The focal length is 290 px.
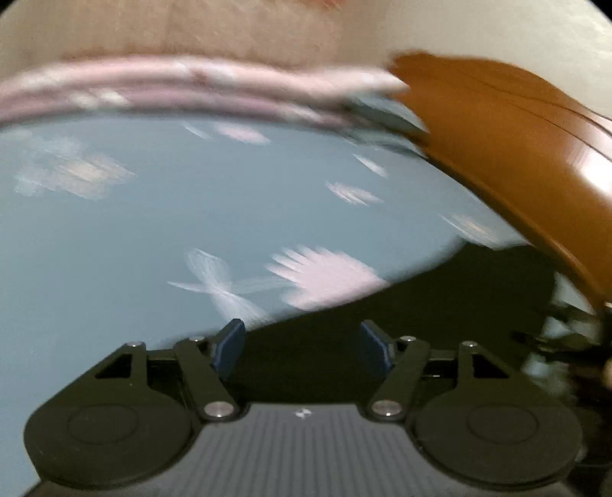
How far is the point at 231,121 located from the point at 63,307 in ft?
2.730

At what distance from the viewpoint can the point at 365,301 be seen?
0.320 meters

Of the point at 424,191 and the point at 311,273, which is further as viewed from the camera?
the point at 424,191

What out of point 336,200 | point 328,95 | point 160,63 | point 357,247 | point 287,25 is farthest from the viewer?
point 287,25

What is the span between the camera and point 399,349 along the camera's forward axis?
0.347 ft

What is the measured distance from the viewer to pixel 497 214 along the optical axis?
35.23 inches

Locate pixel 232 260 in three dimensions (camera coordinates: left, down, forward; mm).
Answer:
(84, 4, 327)

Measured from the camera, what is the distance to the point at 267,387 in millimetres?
211

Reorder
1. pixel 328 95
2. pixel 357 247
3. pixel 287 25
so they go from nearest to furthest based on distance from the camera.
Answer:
pixel 357 247 → pixel 328 95 → pixel 287 25

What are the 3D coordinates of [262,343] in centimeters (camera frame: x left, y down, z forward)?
(3.7, 7.6, 24.1)

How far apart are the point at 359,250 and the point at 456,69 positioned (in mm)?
1364

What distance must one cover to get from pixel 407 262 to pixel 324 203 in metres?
0.188

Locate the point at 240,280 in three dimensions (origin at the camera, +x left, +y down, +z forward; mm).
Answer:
(70, 25, 304)

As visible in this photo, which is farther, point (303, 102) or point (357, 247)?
point (303, 102)

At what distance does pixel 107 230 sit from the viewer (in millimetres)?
301

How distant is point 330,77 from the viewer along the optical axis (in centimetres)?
101.9

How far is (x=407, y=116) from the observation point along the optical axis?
110.5 cm

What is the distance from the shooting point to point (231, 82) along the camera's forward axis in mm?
858

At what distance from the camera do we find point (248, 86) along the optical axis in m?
0.884

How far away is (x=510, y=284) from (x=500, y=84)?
3.432 ft

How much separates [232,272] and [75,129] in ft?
2.375

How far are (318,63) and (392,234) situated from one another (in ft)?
7.197
